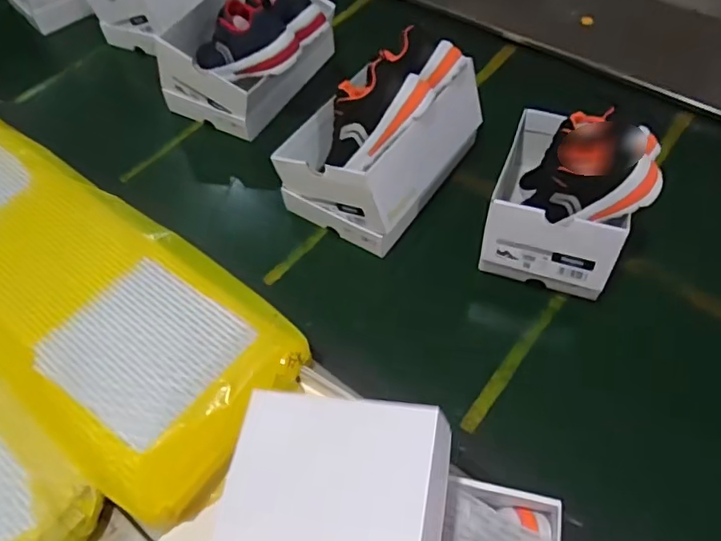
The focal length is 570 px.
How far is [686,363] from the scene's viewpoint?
2.508ft

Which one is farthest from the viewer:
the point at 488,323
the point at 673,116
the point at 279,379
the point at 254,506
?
the point at 673,116

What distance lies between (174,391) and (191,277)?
165 millimetres

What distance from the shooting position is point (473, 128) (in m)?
0.94

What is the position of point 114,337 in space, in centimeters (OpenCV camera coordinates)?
(-32.4, 8.8, 75.6)

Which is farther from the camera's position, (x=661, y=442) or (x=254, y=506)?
(x=661, y=442)

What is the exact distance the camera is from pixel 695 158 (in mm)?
1012

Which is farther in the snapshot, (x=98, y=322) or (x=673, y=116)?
(x=673, y=116)

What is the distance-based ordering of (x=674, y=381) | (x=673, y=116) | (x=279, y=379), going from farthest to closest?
(x=673, y=116) > (x=674, y=381) > (x=279, y=379)

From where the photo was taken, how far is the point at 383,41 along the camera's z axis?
3.845 feet

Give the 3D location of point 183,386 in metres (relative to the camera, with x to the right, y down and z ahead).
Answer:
(-0.221, 0.144, 0.713)

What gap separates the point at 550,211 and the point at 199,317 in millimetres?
486

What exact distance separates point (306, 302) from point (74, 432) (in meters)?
0.35

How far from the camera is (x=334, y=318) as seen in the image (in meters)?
0.87

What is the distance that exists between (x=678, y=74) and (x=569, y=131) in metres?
0.70

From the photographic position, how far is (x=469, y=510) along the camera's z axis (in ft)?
1.77

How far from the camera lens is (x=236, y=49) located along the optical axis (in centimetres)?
97.7

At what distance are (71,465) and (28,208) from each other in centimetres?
44.2

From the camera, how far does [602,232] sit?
704 mm

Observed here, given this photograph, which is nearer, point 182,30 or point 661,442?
point 661,442

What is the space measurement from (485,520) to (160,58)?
0.91m

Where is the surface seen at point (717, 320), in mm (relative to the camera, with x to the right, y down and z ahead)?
(489, 69, 784)

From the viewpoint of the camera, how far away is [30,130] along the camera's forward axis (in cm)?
119.7
